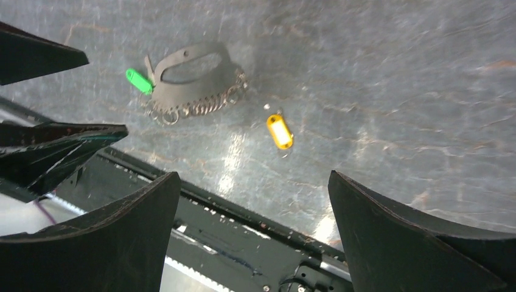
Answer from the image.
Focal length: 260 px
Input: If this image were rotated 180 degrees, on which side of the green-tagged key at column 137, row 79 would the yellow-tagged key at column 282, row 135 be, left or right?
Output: left
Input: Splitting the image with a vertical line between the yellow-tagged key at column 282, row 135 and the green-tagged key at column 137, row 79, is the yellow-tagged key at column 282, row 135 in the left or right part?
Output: right
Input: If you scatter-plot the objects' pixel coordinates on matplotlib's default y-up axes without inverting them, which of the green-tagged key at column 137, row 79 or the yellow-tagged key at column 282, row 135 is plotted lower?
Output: the green-tagged key
